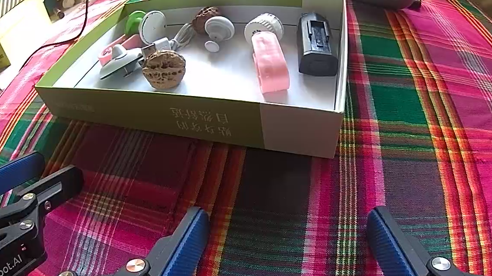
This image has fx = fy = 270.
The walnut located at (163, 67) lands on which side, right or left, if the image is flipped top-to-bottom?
Left
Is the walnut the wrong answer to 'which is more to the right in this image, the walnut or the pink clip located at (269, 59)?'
Yes
